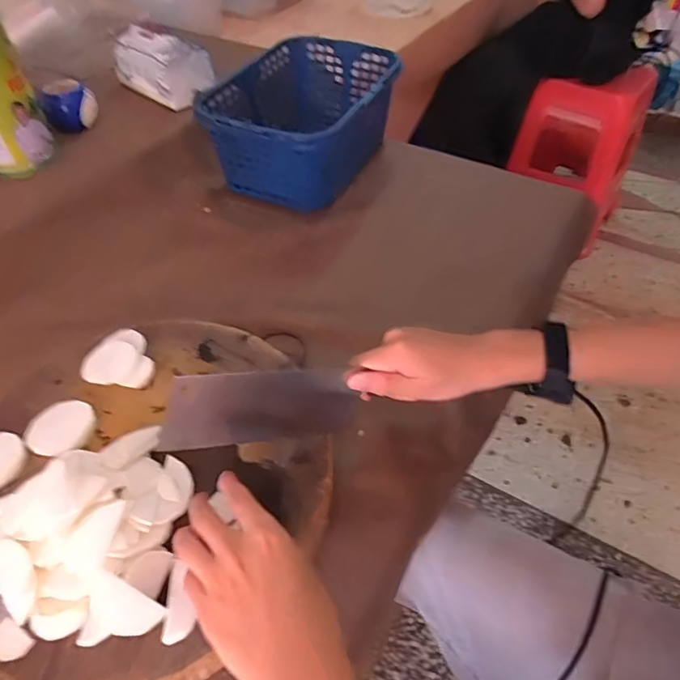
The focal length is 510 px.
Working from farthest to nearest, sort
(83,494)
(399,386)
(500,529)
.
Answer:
1. (500,529)
2. (399,386)
3. (83,494)

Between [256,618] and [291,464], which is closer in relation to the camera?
[256,618]

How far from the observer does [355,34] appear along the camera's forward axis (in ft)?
4.74

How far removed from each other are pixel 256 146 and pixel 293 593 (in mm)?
581

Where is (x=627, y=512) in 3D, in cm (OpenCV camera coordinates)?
(68.3, 40.8, 120.7)

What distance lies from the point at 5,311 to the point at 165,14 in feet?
3.58

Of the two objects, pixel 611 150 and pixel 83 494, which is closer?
pixel 83 494

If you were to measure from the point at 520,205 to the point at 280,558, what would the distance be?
0.69 meters

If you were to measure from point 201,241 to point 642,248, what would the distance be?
1743mm

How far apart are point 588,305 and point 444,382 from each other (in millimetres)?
1394

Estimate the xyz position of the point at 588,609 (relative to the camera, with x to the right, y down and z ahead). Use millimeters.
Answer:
(232, 251, 474)

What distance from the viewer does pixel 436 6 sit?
138.7 cm

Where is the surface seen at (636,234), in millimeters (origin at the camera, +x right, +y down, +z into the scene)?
(1110, -395, 1904)

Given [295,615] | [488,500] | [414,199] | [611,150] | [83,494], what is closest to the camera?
[295,615]

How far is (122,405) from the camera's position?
515mm

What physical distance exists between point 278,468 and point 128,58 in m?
0.75

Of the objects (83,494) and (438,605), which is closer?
(83,494)

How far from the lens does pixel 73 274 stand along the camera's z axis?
64.8 cm

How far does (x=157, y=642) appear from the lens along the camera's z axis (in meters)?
0.38

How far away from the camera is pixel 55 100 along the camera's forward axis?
30.26 inches

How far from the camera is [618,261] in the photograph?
5.890 ft

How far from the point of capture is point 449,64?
167.4cm

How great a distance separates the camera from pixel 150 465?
1.481 ft
